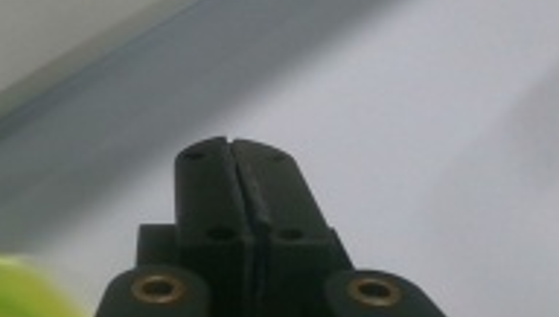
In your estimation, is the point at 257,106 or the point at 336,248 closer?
the point at 336,248

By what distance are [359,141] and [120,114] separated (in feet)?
0.26

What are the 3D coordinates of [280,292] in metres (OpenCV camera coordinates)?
(0.000, 0.019, 0.087)

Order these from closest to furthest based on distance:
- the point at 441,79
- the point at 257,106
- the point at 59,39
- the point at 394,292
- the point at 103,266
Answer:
the point at 394,292
the point at 103,266
the point at 59,39
the point at 257,106
the point at 441,79

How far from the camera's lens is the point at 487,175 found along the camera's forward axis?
217 mm

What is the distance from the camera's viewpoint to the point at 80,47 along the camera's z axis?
0.19m

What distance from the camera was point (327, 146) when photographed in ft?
0.69

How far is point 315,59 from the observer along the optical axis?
23.0 cm

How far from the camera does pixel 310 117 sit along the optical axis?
0.21 meters

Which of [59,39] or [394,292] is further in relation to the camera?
[59,39]

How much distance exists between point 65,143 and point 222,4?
0.270 ft

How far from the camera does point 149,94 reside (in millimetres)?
206

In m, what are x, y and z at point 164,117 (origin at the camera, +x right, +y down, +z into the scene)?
(-0.037, -0.013, 0.202)

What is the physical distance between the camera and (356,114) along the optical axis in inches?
8.67

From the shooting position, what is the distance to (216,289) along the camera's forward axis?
86mm

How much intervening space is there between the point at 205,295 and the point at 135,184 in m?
0.12

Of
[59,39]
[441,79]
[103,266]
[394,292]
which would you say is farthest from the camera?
[441,79]

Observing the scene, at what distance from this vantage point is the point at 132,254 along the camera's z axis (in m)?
0.17

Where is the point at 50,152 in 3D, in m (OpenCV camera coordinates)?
(-0.070, -0.002, 0.186)

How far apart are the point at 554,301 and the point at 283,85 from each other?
107 millimetres

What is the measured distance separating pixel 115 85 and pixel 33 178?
4.3 cm

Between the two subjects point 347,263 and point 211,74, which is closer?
point 347,263
